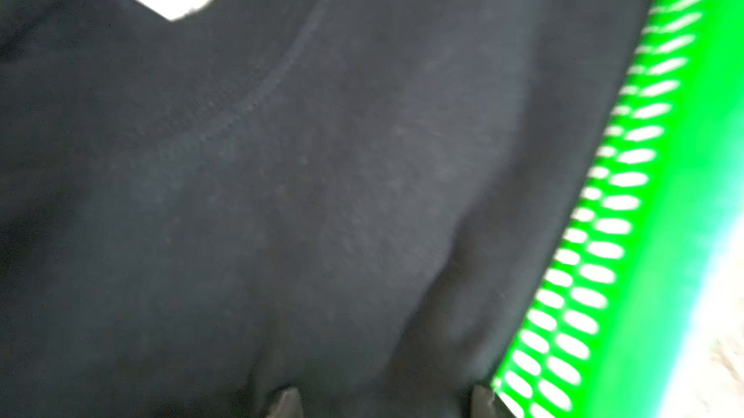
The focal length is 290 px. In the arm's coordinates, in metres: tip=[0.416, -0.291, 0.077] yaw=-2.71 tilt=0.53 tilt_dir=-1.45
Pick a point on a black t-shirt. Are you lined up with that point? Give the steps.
Black t-shirt: at (280, 182)
Spot straight below the gripper: (385, 392)
Gap right in the image ≈ -0.035 m
Gap up in the image ≈ 0.066 m
Image right, in the arm's axes = (cos(yaw), sin(yaw)) = (cos(-2.71), sin(-2.71)) = (-0.908, -0.418)
Image up, in the arm's axes = (-sin(yaw), cos(yaw)) = (0.418, -0.908)
Move = gap right × image right + gap up × image up = -0.035 × (-0.908, -0.418) + 0.066 × (0.418, -0.908) = (0.059, -0.045) m
Goal = tip + move = (0.416, -0.291) + (0.059, -0.045) = (0.475, -0.336) m
Length of the move = √(0.059² + (-0.045)²) = 0.074 m
Lined up (within 0.02 m)? 0.074 ≥ 0.02, so no
